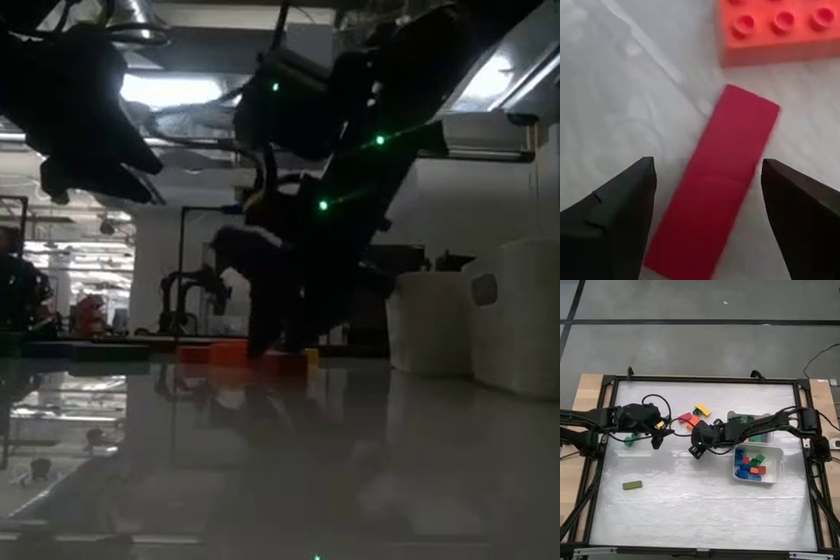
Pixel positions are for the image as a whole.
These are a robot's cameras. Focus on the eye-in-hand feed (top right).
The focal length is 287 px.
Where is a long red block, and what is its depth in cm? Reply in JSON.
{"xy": [713, 182], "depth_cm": 11.0}
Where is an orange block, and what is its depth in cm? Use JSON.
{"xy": [798, 21], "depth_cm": 11.7}
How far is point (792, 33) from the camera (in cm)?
11.6
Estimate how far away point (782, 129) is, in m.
0.13
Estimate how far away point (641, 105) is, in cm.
13.2
